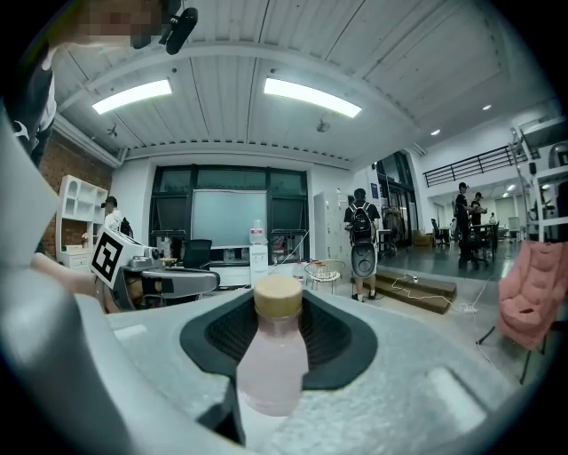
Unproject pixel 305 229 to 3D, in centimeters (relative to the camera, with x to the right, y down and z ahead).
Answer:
(56.2, 12.1, 313.2)

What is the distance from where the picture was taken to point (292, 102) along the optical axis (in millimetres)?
1530

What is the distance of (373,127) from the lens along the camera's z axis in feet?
6.04

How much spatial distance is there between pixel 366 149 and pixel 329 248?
2.39m

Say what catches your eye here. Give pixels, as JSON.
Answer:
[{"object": "container", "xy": [271, 360]}]

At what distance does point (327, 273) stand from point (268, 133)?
8.468ft

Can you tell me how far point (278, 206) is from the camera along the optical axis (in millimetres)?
3052

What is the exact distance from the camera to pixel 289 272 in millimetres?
2657

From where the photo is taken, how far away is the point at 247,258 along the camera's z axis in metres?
2.80

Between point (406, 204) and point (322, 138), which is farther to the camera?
point (406, 204)

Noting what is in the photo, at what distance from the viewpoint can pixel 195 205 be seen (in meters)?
2.59

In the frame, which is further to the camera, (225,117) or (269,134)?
(269,134)

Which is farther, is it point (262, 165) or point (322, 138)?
point (262, 165)

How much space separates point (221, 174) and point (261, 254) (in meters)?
2.03

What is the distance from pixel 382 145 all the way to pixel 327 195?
165.7 centimetres

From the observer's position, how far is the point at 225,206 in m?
2.77

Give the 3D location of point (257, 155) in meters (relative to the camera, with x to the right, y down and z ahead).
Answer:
(-0.493, -1.429, 2.572)

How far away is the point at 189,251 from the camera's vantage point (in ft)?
6.62
